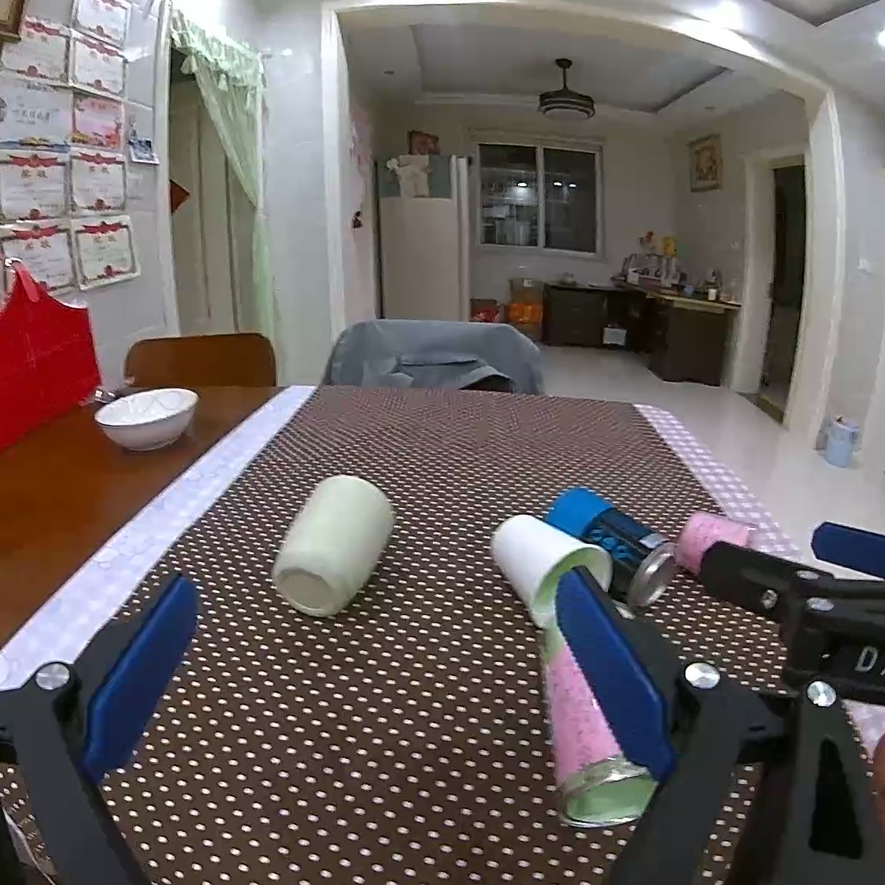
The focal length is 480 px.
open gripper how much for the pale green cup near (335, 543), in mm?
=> roughly 75mm
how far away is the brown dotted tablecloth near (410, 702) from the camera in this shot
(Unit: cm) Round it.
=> roughly 28cm
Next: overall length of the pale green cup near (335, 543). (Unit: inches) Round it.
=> roughly 5in
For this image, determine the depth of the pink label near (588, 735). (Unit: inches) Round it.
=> roughly 8in
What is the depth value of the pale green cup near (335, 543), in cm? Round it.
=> roughly 35cm
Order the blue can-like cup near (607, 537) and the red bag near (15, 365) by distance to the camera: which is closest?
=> the blue can-like cup
